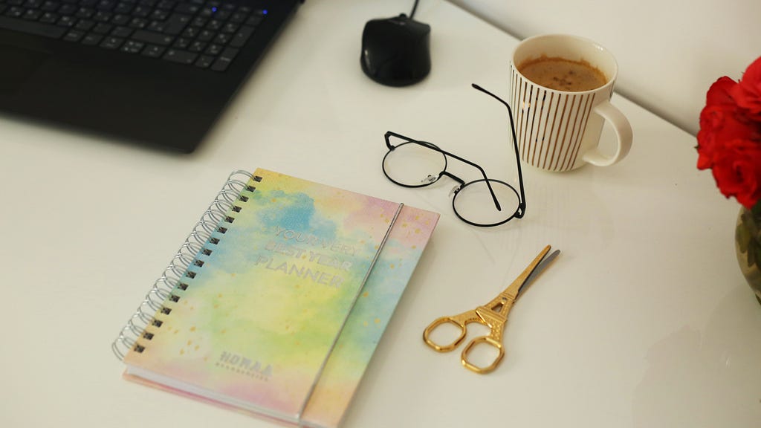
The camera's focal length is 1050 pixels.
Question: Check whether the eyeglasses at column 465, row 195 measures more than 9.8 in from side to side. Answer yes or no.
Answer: no

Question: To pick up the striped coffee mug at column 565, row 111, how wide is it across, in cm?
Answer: About 7.8 cm.

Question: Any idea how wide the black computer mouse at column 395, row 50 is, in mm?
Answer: I'd estimate 61 mm.

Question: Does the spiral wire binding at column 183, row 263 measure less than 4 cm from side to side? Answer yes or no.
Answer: yes

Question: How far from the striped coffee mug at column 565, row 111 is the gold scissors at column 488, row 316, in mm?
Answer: Approximately 169 mm.

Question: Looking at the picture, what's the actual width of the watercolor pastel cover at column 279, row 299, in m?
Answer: Probably around 0.170 m.

